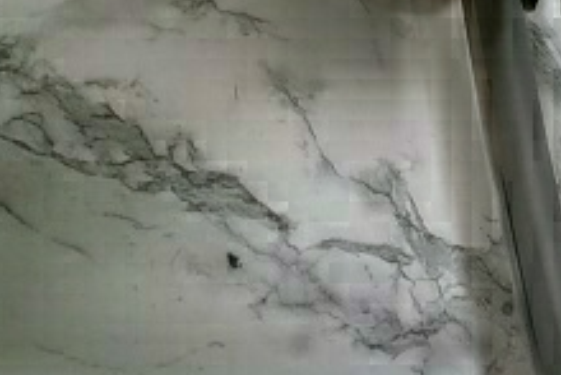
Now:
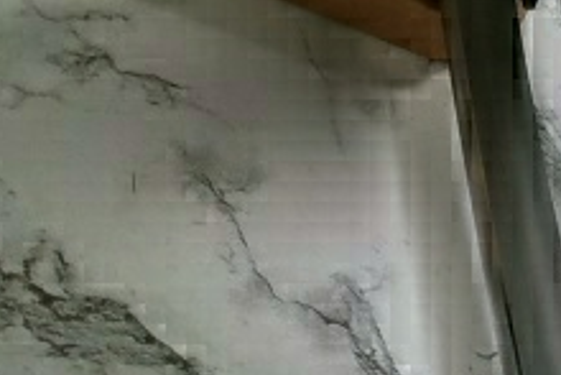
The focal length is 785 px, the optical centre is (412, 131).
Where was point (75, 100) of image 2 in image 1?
[191, 34]
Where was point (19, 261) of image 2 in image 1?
[164, 147]
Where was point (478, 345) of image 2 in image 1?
[486, 212]
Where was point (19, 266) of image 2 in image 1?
[165, 150]
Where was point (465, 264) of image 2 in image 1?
[478, 151]
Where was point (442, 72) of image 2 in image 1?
[457, 1]
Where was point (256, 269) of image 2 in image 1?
[322, 154]
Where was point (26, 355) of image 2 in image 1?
[174, 210]
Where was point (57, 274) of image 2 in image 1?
[190, 156]
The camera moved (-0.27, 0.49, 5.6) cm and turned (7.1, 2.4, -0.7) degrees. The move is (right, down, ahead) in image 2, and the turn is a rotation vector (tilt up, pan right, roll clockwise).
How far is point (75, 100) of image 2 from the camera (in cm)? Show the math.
Match in image 1: (191, 34)
Lens distortion: small
With the camera's turn undone = (191, 34) rotated by (-7.1, -2.4, 0.7) degrees = (158, 128)
Parallax in x = 158 − 75 = 83 px
Pixels from centre = 158 − 412 = -254 px
Depth = (focal length × move right − pixels from centre × move ahead) ÷ parallax = (785 × (-0.27) − (-254) × 5.6) ÷ 83 = (-211.95 − (-1422.4)) ÷ 83 = 1210.45 ÷ 83 = 14.6 cm
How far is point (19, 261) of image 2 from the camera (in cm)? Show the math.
Match in image 1: (164, 147)
Lens distortion: small
With the camera's turn undone = (164, 147) rotated by (-7.1, -2.4, 0.7) degrees = (124, 243)
Parallax in x = 124 − 19 = 105 px
Pixels from centre = 124 − 412 = -288 px
Depth = (focal length × move right − pixels from centre × move ahead) ÷ parallax = (785 × (-0.27) − (-288) × 5.6) ÷ 105 = (-211.95 − (-1612.8)) ÷ 105 = 1400.85 ÷ 105 = 13.3 cm
